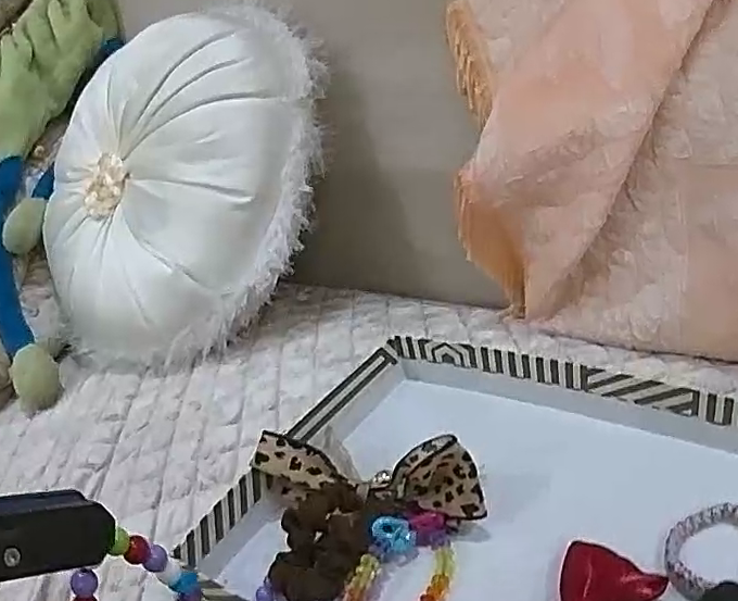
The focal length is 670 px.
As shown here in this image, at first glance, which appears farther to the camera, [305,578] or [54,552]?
[305,578]

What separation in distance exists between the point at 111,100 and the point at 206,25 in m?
0.12

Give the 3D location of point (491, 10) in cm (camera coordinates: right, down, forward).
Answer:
(8.5, -24.5, 51.3)

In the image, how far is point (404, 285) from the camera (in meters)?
0.68

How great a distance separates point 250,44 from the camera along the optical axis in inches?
24.14

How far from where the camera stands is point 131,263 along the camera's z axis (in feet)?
2.02

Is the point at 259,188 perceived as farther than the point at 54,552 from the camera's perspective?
Yes

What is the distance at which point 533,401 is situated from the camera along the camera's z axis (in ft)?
1.40

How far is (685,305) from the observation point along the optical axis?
43.4cm

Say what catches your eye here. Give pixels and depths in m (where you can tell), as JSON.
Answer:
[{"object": "round white cushion", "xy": [180, 187], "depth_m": 0.592}, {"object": "striped tray", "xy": [309, 428], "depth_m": 0.424}, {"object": "silver hair tie", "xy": [717, 546]}]

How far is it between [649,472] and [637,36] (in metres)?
0.29

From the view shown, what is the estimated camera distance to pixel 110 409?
1.995 ft

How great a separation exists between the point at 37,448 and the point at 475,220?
0.46m

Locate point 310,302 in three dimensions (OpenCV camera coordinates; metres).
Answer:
(-0.060, 0.001, 0.699)

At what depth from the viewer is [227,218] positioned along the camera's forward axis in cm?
58.0

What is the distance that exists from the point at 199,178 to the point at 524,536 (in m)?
0.42

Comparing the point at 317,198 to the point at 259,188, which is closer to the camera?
the point at 259,188

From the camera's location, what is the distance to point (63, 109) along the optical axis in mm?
866
